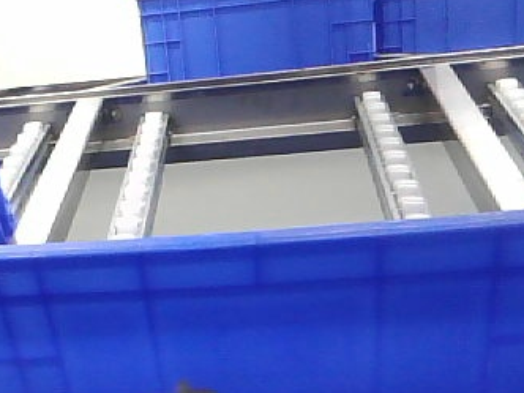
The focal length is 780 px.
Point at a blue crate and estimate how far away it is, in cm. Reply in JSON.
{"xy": [316, 22], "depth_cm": 147.4}
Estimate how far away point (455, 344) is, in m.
0.48
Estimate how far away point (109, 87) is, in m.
1.18
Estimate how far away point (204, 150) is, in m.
1.12
